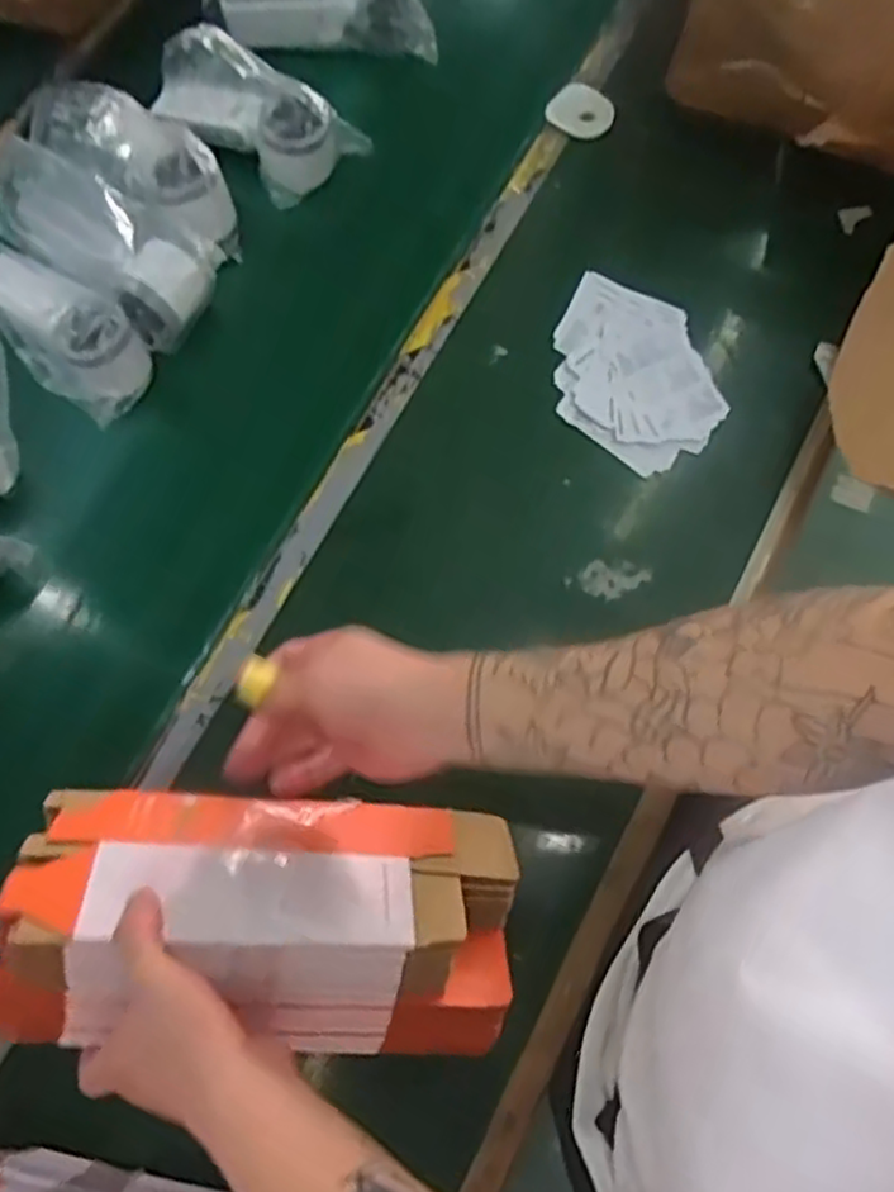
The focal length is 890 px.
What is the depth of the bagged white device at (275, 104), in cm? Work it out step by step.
Endpoints: (164, 45), (333, 173)
True size ~ 18.1 cm
Apparent size = sqrt((333 - 164)**2 + (173 - 45)**2) = 212 px
Distance from the camera = focal length * true size / apparent size = 890 * 18.1 / 212 = 76.0 cm
